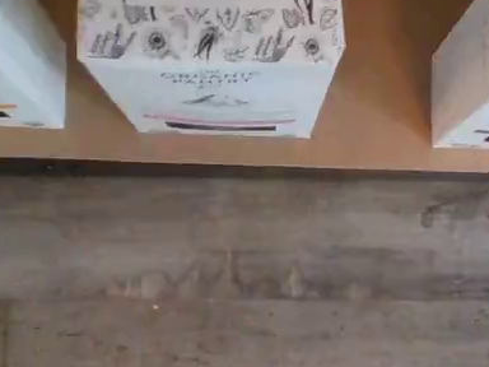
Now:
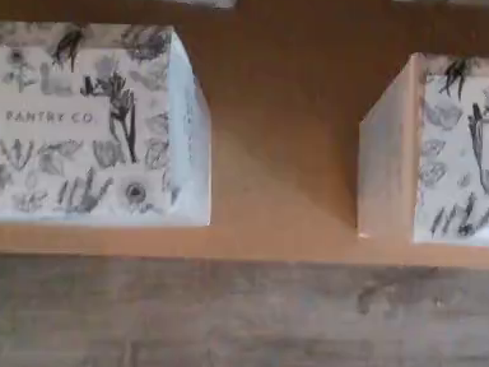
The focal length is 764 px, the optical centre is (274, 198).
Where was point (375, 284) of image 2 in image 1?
[436, 204]
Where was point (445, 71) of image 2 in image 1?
out of view
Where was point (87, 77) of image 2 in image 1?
out of view
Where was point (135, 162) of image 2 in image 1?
[312, 24]
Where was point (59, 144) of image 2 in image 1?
[258, 11]
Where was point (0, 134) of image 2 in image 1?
[216, 4]
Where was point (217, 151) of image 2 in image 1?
hidden
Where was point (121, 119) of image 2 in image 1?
out of view
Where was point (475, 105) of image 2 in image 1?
out of view
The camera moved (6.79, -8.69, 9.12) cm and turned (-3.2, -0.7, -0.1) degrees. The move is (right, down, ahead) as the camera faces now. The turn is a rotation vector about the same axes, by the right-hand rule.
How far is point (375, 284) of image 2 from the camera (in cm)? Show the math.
Match in image 1: (436, 204)
Lens distortion: small
Corrected for the turn = (436, 204) rotated by (3.2, 0.7, 0.1) degrees = (446, 162)
Shift in y = 162 − 284 = -122 px
Pixels from centre = 162 − 198 = -36 px
Depth = (focal length × move down − pixels from centre × move ahead) / shift = (764 × (-8.69) − (-36) × 9.12) / (-122) = (-6639.16 − (-328.32)) / (-122) = -6310.84 / (-122) = 51.7 cm
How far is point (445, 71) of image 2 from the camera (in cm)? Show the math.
Match in image 1: out of view, so can't triangulate
Depth ≈ 25.5 cm
